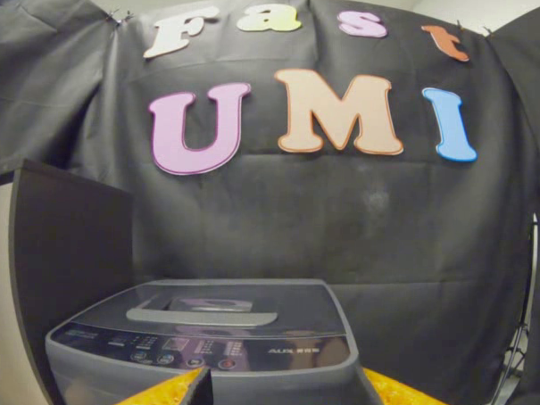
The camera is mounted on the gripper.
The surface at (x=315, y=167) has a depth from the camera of 28.9 inches.
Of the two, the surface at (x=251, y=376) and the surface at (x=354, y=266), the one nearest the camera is the surface at (x=251, y=376).
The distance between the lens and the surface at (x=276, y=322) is 12.7 inches.
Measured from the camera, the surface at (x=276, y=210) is 28.6 inches away.
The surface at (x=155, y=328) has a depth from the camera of 11.9 inches.
